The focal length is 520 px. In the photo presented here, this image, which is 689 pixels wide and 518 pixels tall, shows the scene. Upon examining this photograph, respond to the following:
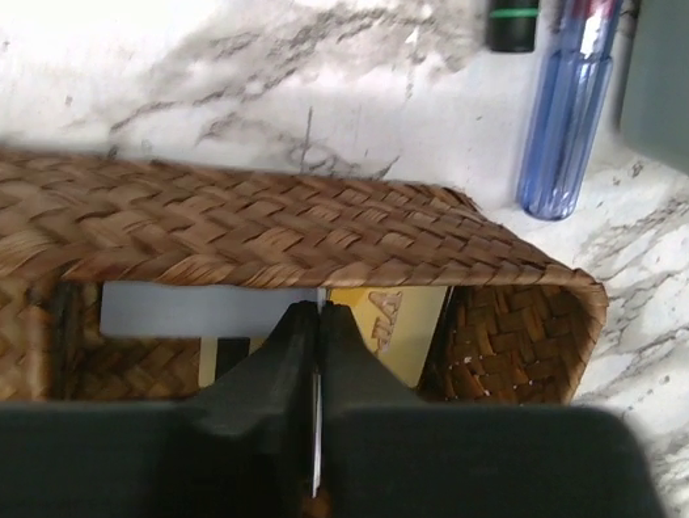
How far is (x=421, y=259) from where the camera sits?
5.44 inches

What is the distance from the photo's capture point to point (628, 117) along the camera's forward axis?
0.22 m

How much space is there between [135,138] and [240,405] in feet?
0.38

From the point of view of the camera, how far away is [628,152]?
0.24 metres

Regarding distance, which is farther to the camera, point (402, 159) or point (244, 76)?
point (402, 159)

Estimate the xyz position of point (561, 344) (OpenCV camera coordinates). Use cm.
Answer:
(7.1, 2.8, 16.7)

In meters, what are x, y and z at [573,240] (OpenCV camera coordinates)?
(0.112, -0.009, 0.251)

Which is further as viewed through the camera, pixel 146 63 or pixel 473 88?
pixel 473 88

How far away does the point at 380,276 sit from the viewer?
12.5 cm

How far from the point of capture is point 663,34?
0.19 m

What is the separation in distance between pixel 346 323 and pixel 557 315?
0.269ft

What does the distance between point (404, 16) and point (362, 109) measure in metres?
0.03

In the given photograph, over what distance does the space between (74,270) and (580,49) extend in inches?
7.30

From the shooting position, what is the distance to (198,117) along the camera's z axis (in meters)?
0.17

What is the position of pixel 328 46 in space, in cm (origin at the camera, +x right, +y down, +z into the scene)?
(-0.5, -7.1, 17.1)

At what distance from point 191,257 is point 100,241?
1.9 centimetres

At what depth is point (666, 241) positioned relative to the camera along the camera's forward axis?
27.7 cm

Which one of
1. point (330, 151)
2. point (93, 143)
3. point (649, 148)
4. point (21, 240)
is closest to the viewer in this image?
point (21, 240)

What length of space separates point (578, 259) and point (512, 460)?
0.25 meters

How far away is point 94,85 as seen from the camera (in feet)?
0.50

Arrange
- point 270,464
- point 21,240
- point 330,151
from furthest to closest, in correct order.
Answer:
point 330,151 > point 21,240 > point 270,464

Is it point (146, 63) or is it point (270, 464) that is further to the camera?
point (146, 63)

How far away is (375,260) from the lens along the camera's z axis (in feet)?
0.43
